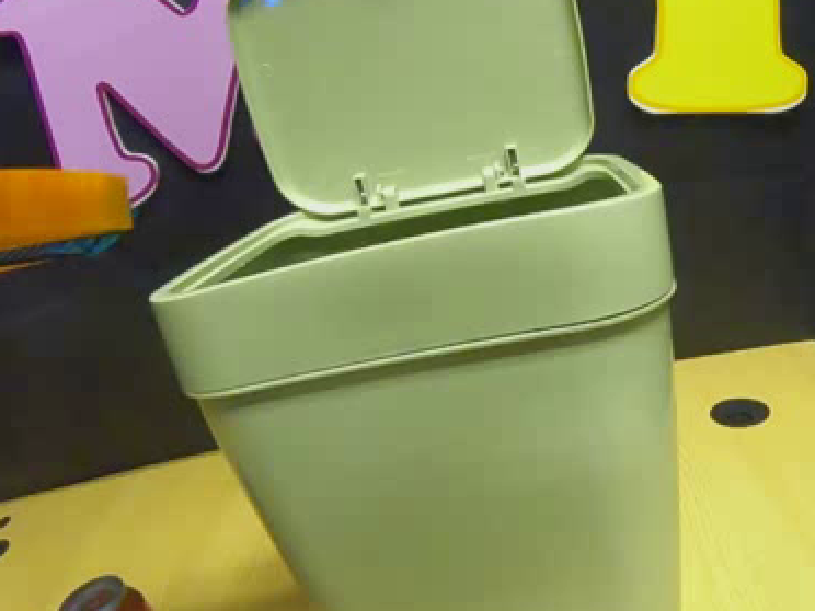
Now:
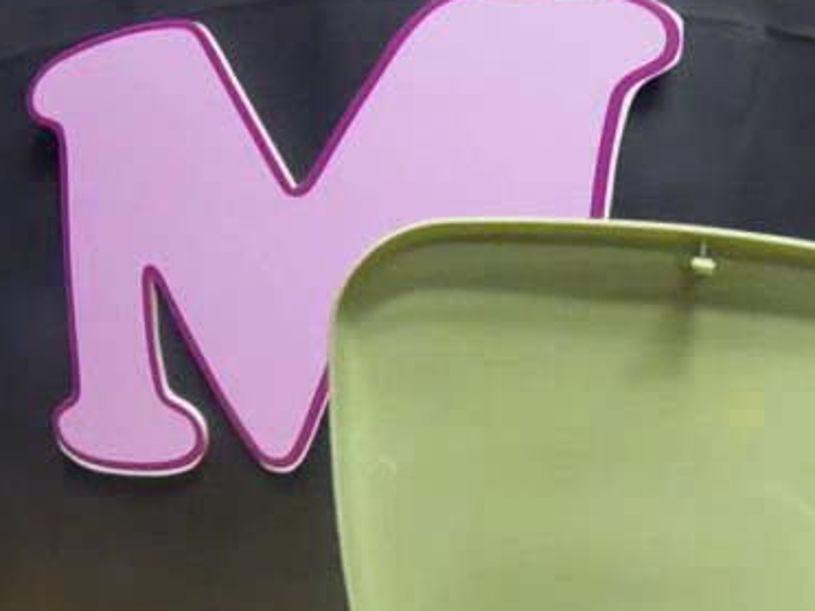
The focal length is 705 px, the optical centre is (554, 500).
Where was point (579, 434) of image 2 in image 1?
[356, 26]
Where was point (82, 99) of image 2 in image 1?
[28, 12]
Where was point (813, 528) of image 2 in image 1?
[480, 36]
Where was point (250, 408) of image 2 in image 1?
[183, 139]
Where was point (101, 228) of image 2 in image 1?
[61, 75]
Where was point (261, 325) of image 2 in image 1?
[180, 87]
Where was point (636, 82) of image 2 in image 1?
out of view
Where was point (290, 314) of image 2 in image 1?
[196, 75]
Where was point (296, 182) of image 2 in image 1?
[184, 8]
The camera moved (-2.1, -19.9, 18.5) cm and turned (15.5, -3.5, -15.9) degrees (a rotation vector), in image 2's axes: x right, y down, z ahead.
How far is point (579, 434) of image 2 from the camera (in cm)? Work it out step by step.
Match in image 1: (356, 26)
Lens distortion: too large to triangulate
Depth by eye ~ 17.4 cm
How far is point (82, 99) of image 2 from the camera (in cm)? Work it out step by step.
Match in image 1: (28, 12)
Lens distortion: too large to triangulate
Depth by eye ~ 25.0 cm
